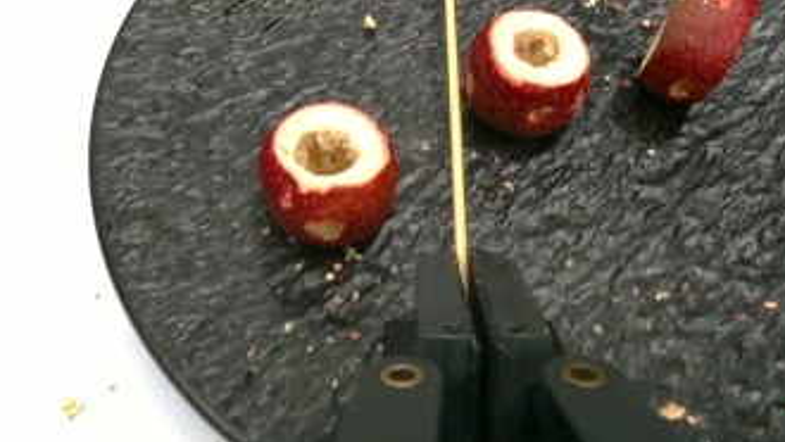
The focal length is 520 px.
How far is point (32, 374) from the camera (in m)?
0.12
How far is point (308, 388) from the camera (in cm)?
10.1
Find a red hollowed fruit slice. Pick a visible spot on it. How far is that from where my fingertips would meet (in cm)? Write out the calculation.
Where the fingertips would meet: at (453, 298), depth ~ 11.4 cm
Red hollowed fruit slice: at (327, 158), depth ~ 11.3 cm
Forward = object depth - fingertip depth = 11.3 - 11.4 = -0.1 cm
Right of the fingertips ~ -2.8 cm
Down from the fingertips ~ -3.1 cm
Distance = sqrt(forward**2 + right**2 + down**2) = sqrt((-0.1)**2 + (-2.8)**2 + (-3.1)**2) = 4.2 cm
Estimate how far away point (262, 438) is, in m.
0.09
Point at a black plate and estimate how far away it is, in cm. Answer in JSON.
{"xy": [674, 217], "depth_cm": 12.7}
